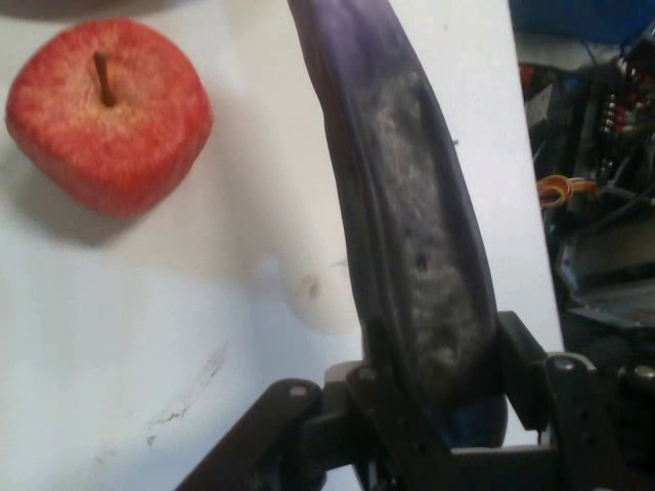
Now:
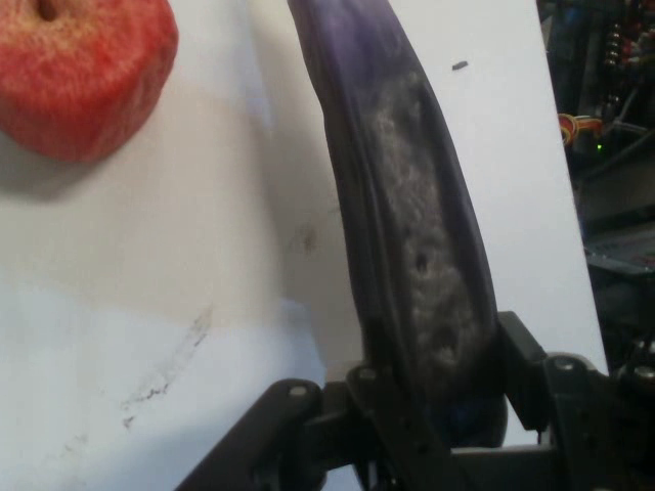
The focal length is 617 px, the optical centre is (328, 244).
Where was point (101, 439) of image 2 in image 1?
[127, 453]
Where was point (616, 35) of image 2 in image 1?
[612, 104]
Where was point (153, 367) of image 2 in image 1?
[174, 393]
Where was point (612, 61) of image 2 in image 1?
[607, 129]
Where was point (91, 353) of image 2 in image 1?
[123, 379]
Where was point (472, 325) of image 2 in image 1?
moved
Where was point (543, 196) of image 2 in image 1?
[521, 259]
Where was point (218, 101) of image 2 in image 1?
[241, 168]
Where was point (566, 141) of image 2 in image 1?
[561, 201]
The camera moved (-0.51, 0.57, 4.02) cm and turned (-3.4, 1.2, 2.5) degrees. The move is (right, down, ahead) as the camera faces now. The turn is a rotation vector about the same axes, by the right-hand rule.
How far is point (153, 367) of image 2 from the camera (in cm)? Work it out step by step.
Match in image 1: (174, 393)
Lens distortion: small
Corrected for the turn = (174, 393) rotated by (3.4, -1.2, -2.5) degrees = (168, 362)
Shift in x = 168 - 153 = 15 px
Pixels from centre = 168 - 328 = -160 px
Depth = (focal length * move right - pixels from centre * move ahead) / shift = (617 * (-0.51) - (-160) * 4.02) / 15 = (-314.67 - (-643.2)) / 15 = 328.53 / 15 = 21.9 cm
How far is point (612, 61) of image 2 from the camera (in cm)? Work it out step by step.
Match in image 1: (607, 129)
Lens distortion: small
Corrected for the turn = (607, 129) rotated by (3.4, -1.2, -2.5) degrees = (589, 80)
Shift in x = 589 - 612 = -23 px
Pixels from centre = 589 - 328 = 261 px
Depth = (focal length * move right - pixels from centre * move ahead) / shift = (617 * (-0.51) - 261 * 4.02) / (-23) = (-314.67 - 1049.22) / (-23) = -1363.89 / (-23) = 59.3 cm
